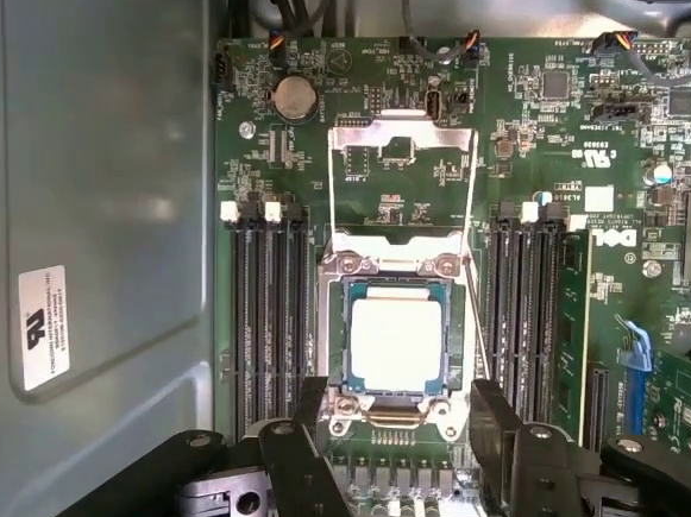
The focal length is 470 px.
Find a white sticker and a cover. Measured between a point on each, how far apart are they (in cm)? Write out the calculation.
White sticker: pixel (44, 327), depth ≈ 12.0 cm
Cover: pixel (428, 136), depth ≈ 21.4 cm
Difference across the image ≈ 13.4 cm
Depth difference = 21.4 - 12.0 = 9.4 cm
Distance = √(difference across the image² + depth difference²) = √(13.4² + 9.4²) = 16.4 cm
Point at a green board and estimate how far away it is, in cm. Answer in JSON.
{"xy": [540, 138], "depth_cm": 22.0}
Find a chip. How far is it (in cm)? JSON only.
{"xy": [396, 340], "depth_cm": 22.1}
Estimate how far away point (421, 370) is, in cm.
22.2
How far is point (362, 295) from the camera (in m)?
0.22
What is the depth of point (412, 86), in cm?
22.2
